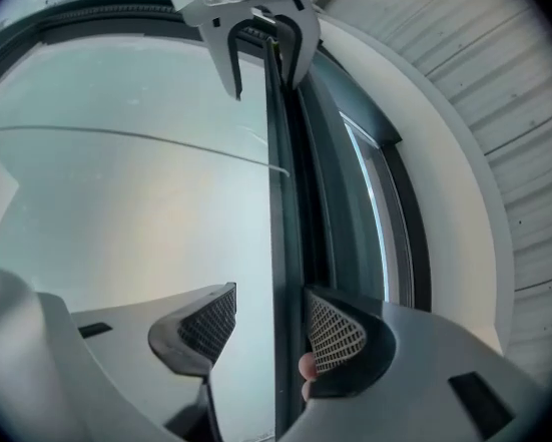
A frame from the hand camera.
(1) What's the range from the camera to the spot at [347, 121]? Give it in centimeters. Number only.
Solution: 51.0
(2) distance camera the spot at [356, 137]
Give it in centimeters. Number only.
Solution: 56.7
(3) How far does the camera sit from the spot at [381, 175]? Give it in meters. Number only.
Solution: 0.649
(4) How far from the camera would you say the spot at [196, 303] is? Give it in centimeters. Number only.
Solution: 7.1
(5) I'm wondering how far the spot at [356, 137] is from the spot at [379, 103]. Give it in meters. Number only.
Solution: 0.454
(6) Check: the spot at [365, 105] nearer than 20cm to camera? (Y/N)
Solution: N
